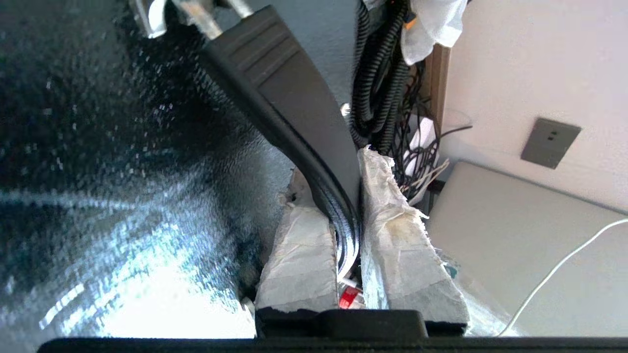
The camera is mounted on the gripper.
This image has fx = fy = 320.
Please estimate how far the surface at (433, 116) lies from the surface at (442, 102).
About 4.0 centimeters apart.
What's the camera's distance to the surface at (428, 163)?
Estimated at 79.5 centimeters.
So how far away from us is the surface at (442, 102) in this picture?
77.8 centimeters from the camera.
